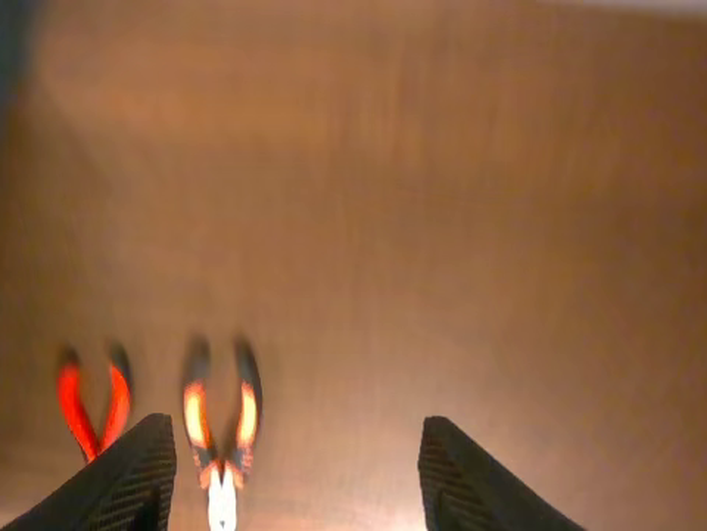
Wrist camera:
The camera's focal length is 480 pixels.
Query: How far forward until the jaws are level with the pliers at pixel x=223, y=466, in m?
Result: 0.177 m
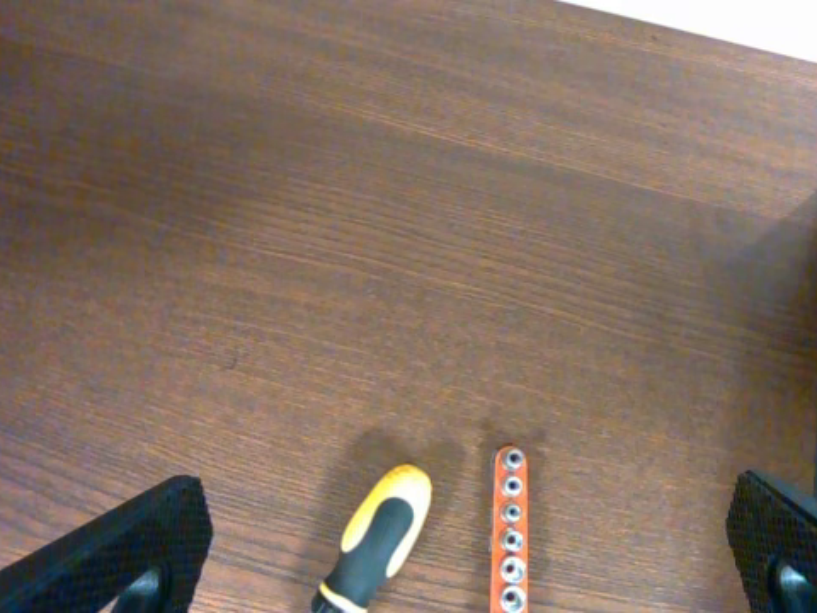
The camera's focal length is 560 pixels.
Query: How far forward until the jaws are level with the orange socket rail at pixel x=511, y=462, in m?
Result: 0.140 m
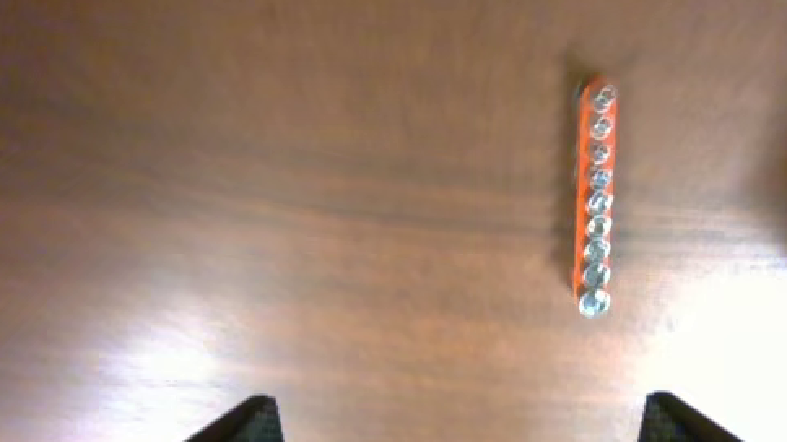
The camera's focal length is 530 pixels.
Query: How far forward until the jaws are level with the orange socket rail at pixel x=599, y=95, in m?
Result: 0.181 m
